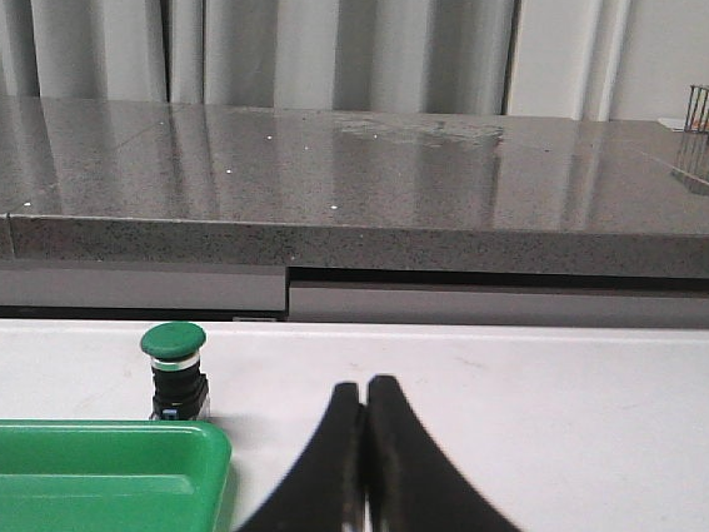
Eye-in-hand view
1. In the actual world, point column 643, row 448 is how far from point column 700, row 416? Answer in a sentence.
That's roughly 7.1 centimetres.
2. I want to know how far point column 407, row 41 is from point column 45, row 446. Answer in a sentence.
I'd say 90.7 centimetres.
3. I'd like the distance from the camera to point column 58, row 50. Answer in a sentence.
I'd estimate 105.1 centimetres.
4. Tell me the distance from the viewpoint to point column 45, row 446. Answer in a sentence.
Its depth is about 37.9 centimetres.
